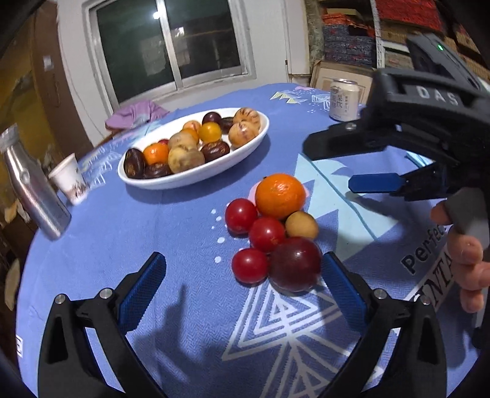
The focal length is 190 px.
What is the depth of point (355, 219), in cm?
15.9
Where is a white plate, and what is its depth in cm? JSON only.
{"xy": [199, 173], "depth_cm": 19.6}
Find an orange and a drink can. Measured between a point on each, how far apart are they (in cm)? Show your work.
Orange: pixel (279, 194), depth ≈ 15.0 cm
Drink can: pixel (344, 91), depth ≈ 28.0 cm
Difference across the image ≈ 26.7 cm
Depth difference = 28.0 - 15.0 = 13.0 cm
Total distance = √(difference across the image² + depth difference²) = √(26.7² + 13.0²) = 29.7 cm
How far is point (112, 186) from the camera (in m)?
0.28
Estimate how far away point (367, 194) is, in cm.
17.8
